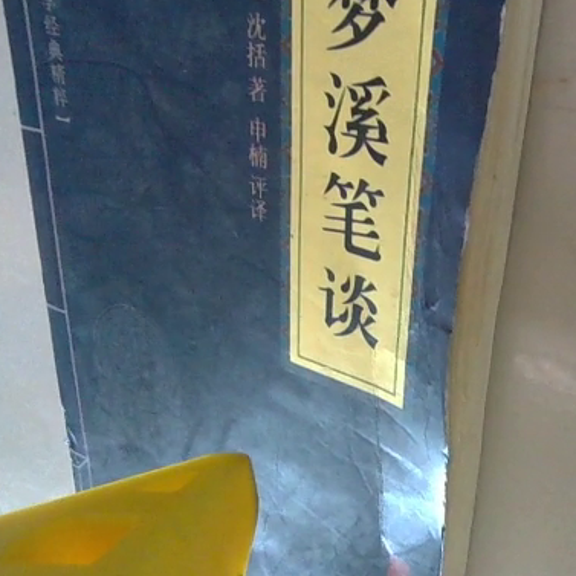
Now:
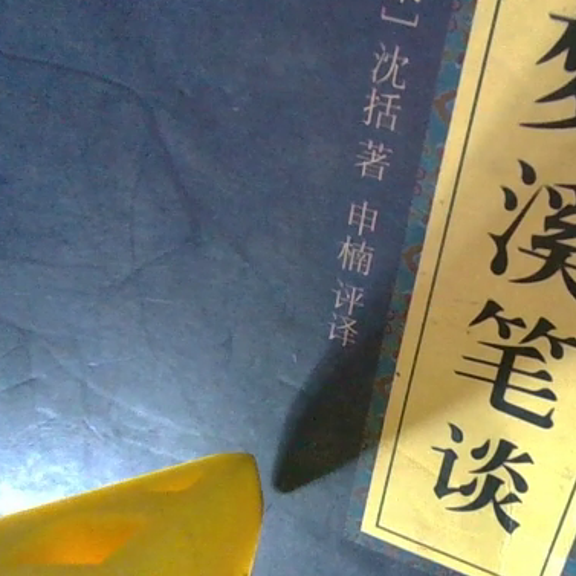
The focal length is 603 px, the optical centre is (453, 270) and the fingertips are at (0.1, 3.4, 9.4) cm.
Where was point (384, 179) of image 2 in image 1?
[264, 100]
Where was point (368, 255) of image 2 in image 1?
[264, 154]
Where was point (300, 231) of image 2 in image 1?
[227, 145]
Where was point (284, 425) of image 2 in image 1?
[237, 285]
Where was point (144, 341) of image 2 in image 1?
[156, 236]
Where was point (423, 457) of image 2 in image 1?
[315, 297]
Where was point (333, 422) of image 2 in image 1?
[262, 277]
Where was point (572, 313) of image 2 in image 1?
[375, 172]
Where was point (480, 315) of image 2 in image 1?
[329, 184]
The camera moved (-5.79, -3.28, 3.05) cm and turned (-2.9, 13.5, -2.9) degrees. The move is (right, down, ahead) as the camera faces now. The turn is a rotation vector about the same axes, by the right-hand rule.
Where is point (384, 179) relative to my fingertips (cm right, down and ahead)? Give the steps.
Match in image 1: (264, 100)
Lens distortion: small
Without the rotation = (264, 100) rotated by (2.9, -13.5, 2.9) degrees = (98, 31)
Disparity in x = 98 − 384 = -286 px
Pixels from centre = 98 − 453 = -355 px
Depth = (focal length × move right − pixels from centre × move ahead) ÷ disparity = (603 × (-5.79) − (-355) × 3.05) ÷ (-286) = (-3491.37 − (-1082.75)) ÷ (-286) = -2408.62 ÷ (-286) = 8.4 cm
Right of the camera = (x − centre x) × depth ÷ focal length = (384 − 453) × 8.4 ÷ 603 = -1.0 cm
Down from the camera = (y − centre y) × depth ÷ focal length = (179 − 270) × 8.4 ÷ 603 = -1.3 cm
From the fingertips = (right, down, depth) − fingertips = (-1.0, -1.3, 8.4) − (0.1, 3.4, 9.4) = (-1.1, -4.7, -1.0) cm
Between the fingers? no
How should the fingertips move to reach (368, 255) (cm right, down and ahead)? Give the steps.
Match in image 1: (264, 154)
Lens distortion: small
Without the rotation = (264, 154) rotated by (2.9, -13.5, 2.9) degrees = (97, 92)
Disparity in x = 97 − 368 = -271 px
Pixels from centre = 97 − 453 = -356 px
Depth = (focal length × move right − pixels from centre × move ahead) ÷ disparity = (603 × (-5.79) − (-356) × 3.05) ÷ (-271) = (-3491.37 − (-1085.8)) ÷ (-271) = -2405.57 ÷ (-271) = 8.9 cm
Right of the camera = (x − centre x) × depth ÷ focal length = (368 − 453) × 8.9 ÷ 603 = -1.3 cm
Down from the camera = (y − centre y) × depth ÷ focal length = (255 − 270) × 8.9 ÷ 603 = -0.2 cm
From the fingertips = (right, down, depth) − fingertips = (-1.3, -0.2, 8.9) − (0.1, 3.4, 9.4) = (-1.4, -3.6, -0.5) cm
Between the fingers? no
